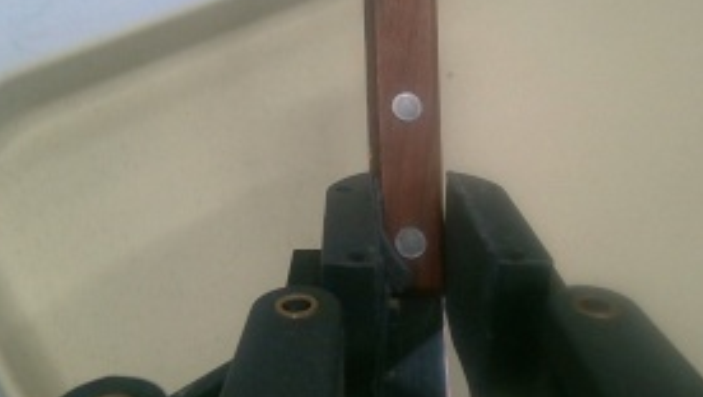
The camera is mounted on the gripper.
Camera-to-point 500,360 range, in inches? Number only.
3.0
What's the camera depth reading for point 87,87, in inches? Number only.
5.8
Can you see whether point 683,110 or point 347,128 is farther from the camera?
point 683,110
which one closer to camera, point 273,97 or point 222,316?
point 222,316
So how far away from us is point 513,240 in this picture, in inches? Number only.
3.1
